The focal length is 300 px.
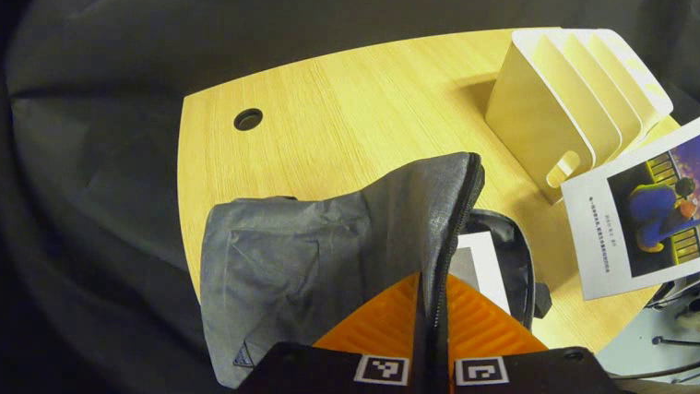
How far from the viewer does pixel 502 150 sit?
43.6cm

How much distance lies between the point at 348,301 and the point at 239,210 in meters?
0.183

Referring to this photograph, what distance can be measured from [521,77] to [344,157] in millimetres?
300

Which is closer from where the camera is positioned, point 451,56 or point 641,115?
point 641,115

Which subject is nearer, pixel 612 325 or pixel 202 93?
pixel 612 325

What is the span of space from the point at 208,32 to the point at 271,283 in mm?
478

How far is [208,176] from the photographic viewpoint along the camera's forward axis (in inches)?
18.02

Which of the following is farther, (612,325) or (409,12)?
(409,12)

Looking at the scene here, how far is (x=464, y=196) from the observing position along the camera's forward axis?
0.447 feet

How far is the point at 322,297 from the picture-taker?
32.8 centimetres

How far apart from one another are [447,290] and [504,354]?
49mm

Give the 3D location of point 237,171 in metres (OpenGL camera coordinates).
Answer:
(-0.186, 0.041, -0.458)

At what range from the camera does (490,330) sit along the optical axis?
3.48 inches

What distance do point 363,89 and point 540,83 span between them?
0.320m

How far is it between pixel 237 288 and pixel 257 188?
17.8cm

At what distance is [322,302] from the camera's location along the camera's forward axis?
0.326 m

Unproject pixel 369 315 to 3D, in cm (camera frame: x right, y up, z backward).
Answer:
(0.5, -5.3, -10.8)

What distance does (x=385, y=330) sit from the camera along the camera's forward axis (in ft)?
0.316

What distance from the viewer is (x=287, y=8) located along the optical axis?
1.395 ft

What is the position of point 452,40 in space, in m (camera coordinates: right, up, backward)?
(0.228, 0.426, -0.581)

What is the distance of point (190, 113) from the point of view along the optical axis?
526 mm
